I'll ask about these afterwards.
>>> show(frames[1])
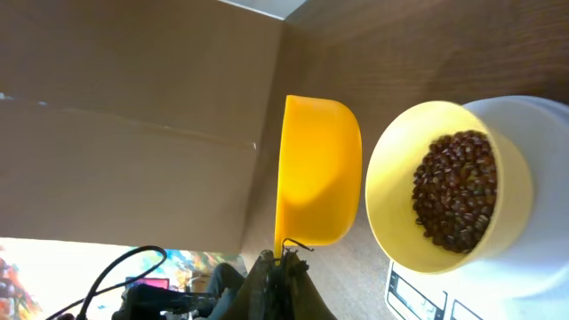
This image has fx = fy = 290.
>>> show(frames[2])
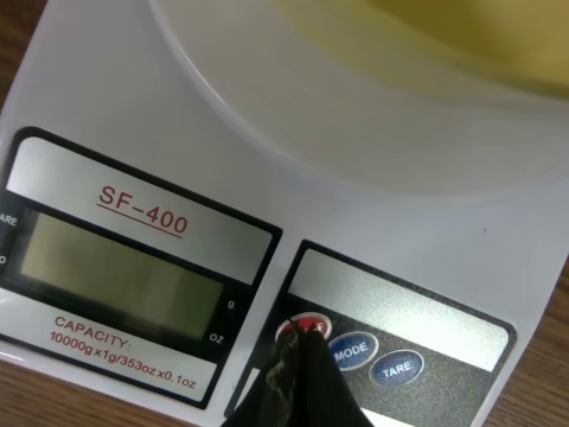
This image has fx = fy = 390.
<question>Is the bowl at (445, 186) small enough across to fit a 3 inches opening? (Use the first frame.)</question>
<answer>no</answer>
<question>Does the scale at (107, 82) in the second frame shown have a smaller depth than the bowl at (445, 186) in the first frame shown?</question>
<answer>yes</answer>
